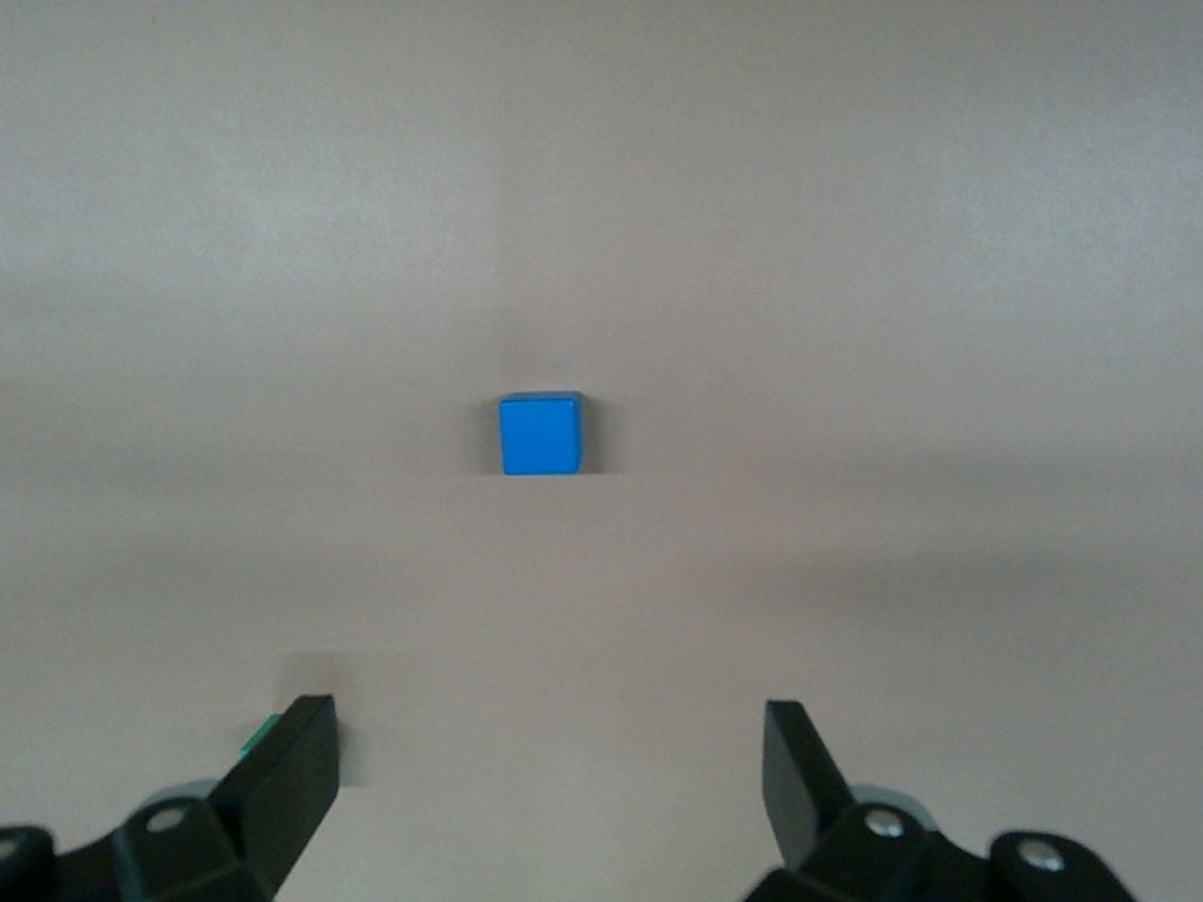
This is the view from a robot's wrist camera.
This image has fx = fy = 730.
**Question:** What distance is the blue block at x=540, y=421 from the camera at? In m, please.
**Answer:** Roughly 0.477 metres.

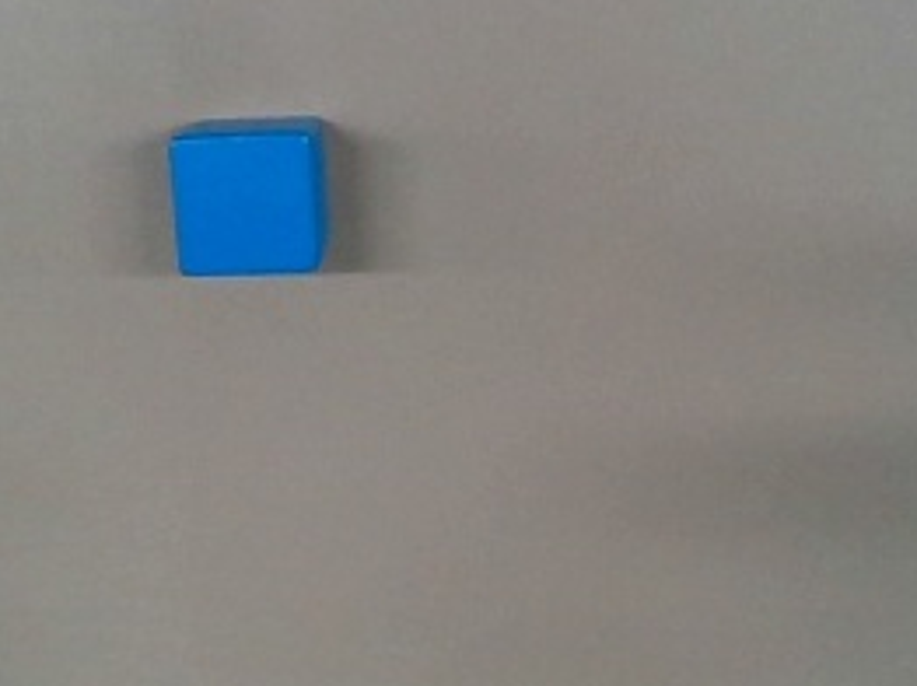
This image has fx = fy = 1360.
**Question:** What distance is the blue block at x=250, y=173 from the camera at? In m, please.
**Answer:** Roughly 0.470 metres.

